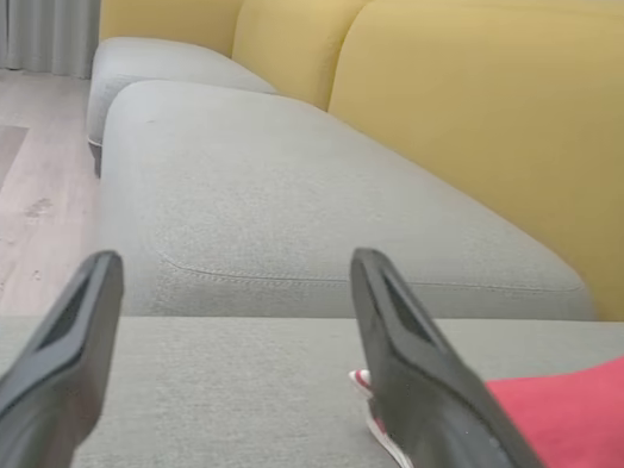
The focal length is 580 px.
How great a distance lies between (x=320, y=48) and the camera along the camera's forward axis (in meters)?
1.69

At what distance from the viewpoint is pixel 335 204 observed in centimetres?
71.6

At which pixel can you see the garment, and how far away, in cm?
(612,436), 24.9 cm

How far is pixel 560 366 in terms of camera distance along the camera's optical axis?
0.42 metres

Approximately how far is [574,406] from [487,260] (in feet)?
1.44

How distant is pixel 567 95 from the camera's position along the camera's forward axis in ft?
2.85

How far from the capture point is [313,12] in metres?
1.78

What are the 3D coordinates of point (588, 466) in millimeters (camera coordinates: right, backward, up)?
(107, -241, -90)

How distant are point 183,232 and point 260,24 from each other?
1.87 meters

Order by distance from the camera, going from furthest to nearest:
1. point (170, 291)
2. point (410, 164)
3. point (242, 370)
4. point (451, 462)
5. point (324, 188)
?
1. point (410, 164)
2. point (324, 188)
3. point (170, 291)
4. point (242, 370)
5. point (451, 462)

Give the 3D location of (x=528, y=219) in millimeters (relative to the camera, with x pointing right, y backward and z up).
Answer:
(316, -909, 22)

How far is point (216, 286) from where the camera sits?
0.55 meters

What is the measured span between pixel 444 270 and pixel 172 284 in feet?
0.96

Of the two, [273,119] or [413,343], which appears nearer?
[413,343]

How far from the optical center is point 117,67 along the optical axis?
168.7 cm

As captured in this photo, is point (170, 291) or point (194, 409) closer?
point (194, 409)

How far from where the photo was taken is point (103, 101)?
1638mm

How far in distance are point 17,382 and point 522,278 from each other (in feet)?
2.23
